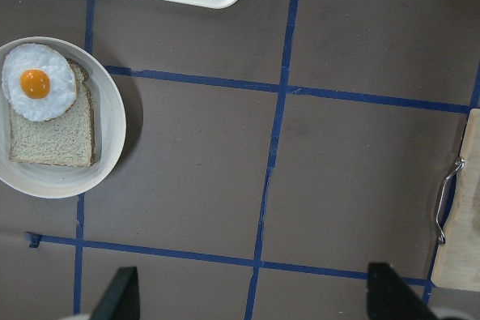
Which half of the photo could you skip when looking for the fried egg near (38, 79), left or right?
right
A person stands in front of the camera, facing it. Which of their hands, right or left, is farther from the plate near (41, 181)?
left
